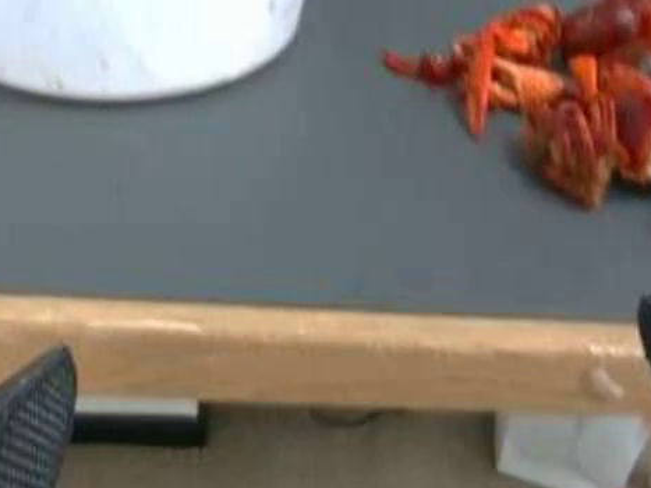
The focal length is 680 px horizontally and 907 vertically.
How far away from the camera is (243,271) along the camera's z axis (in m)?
0.24

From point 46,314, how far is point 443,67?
216 millimetres

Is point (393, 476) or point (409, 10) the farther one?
point (393, 476)

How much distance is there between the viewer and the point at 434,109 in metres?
0.33

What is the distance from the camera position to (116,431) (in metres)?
1.14

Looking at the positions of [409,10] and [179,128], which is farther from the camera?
[409,10]

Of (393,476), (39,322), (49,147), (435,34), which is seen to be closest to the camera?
(39,322)

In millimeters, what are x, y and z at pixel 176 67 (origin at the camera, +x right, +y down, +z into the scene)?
(-66, -58, 301)

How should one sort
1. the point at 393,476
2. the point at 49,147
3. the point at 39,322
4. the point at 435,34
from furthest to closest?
the point at 393,476, the point at 435,34, the point at 49,147, the point at 39,322

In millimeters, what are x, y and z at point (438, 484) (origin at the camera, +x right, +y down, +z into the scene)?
(199, 323, 1209)

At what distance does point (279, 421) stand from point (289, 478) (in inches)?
3.71

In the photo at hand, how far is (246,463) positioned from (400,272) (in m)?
0.97

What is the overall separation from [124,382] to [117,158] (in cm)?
7.8

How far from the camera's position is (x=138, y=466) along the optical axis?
110.9 centimetres

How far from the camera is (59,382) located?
104mm

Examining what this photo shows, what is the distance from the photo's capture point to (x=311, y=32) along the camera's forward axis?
0.36 m

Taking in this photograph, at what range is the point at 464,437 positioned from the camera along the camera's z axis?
4.199 ft

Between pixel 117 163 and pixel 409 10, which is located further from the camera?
pixel 409 10

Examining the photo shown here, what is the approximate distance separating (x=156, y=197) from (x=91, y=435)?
0.97 metres

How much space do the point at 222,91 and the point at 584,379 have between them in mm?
179

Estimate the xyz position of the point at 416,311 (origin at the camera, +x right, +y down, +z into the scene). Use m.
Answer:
(0.030, 0.018, 0.232)

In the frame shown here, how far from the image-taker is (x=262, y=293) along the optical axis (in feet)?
0.76

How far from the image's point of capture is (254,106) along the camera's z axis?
30.8cm
